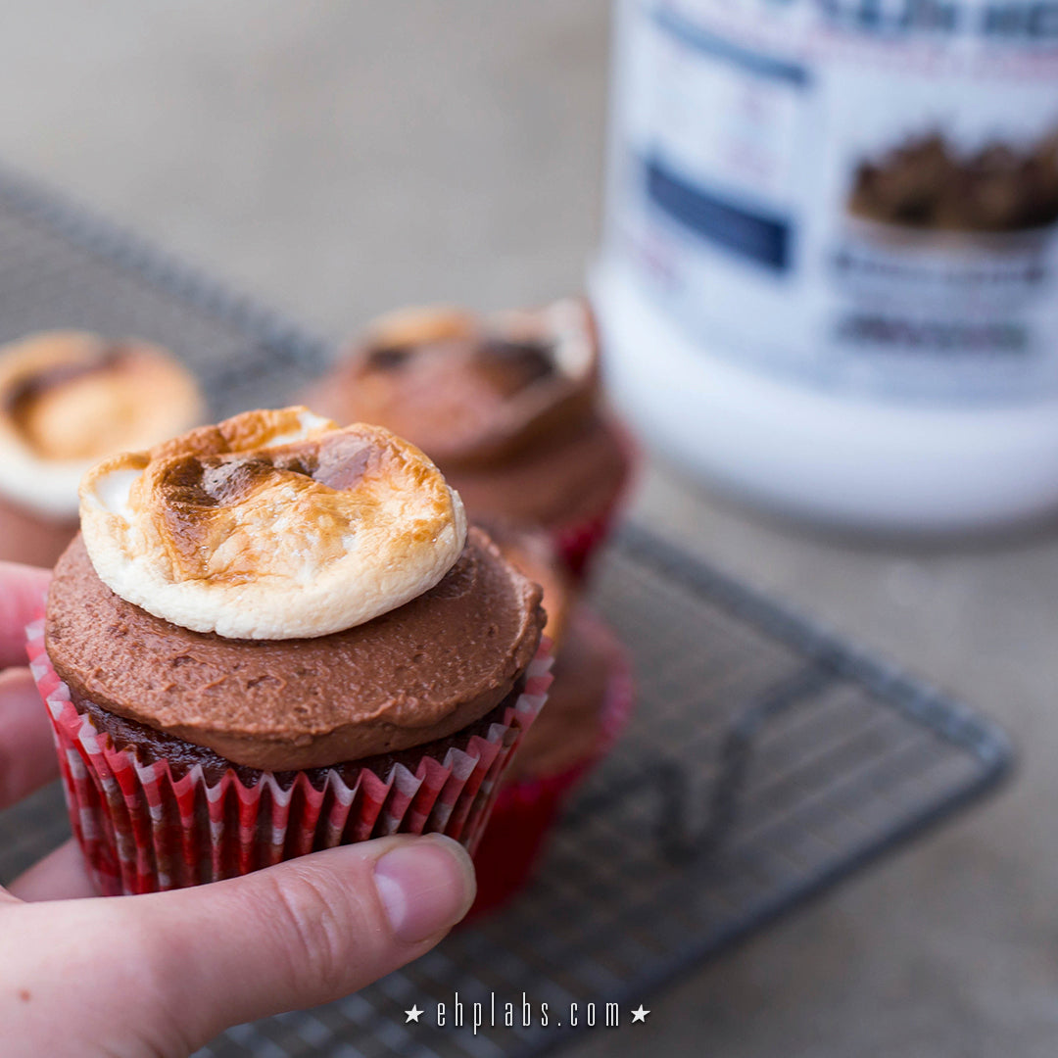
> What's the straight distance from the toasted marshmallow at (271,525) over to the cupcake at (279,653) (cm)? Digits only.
1.6
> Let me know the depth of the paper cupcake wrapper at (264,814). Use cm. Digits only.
28.1
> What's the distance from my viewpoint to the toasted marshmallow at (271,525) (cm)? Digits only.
26.9
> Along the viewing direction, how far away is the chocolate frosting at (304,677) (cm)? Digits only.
26.8
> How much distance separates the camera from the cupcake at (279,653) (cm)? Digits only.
26.9
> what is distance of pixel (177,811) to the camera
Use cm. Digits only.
28.5
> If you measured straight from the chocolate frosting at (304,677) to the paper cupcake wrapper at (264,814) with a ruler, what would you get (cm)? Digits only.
2.4
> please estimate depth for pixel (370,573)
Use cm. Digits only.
26.6
